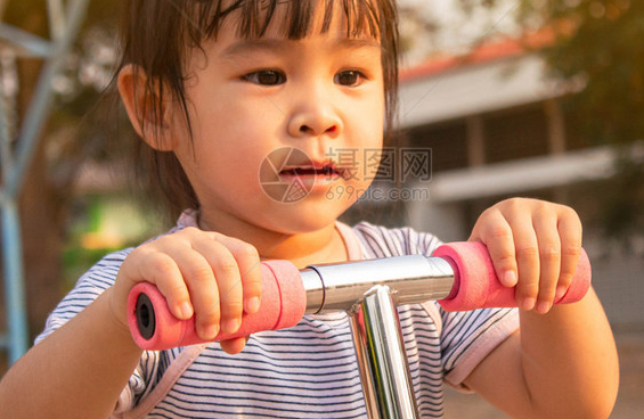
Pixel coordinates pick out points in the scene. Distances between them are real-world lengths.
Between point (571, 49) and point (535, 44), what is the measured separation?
0.94 m

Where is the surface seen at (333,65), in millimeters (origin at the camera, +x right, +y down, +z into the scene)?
(14, -179, 1299)

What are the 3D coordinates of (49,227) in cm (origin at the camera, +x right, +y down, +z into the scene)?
(-272, 17, 1053)

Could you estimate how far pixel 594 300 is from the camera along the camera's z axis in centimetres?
134

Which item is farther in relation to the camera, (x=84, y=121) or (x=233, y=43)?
(x=84, y=121)

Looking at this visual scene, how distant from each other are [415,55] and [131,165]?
564 millimetres

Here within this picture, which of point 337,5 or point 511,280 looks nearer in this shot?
point 511,280

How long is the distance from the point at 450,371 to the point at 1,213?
13.5 ft

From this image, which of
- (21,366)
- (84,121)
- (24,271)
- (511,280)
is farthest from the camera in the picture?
(24,271)

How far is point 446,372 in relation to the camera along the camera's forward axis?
161cm

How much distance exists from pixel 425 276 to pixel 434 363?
1.85 ft

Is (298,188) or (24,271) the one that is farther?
(24,271)

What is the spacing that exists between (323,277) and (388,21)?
62 cm

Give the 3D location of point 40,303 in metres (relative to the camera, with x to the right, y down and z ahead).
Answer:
(-2.80, 0.93, 10.54)

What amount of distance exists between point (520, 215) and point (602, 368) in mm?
367

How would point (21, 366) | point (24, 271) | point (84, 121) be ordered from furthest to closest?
point (24, 271), point (84, 121), point (21, 366)

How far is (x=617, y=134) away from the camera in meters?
11.1

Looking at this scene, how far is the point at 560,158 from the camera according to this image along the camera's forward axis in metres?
5.11

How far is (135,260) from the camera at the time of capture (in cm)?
101

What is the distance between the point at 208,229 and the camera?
61.2 inches

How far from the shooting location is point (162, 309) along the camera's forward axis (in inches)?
36.8

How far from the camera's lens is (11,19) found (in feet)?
33.6

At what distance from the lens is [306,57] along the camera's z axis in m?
1.28
